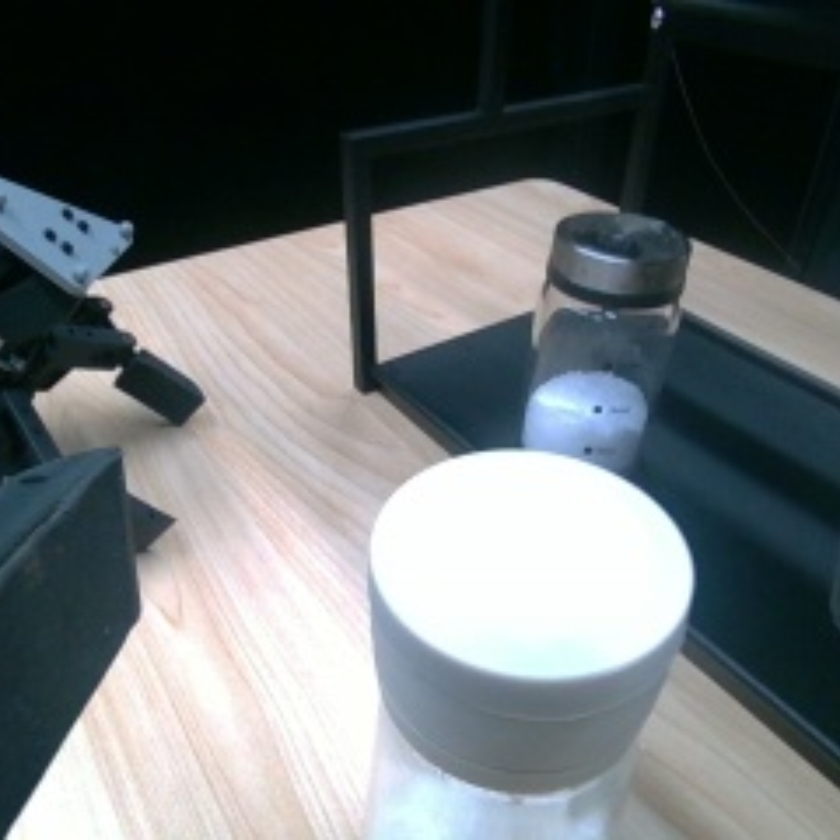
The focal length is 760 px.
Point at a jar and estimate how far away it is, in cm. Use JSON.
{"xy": [607, 313], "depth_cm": 27.6}
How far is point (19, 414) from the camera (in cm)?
26.3
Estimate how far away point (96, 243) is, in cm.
26.9
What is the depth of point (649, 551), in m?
0.11
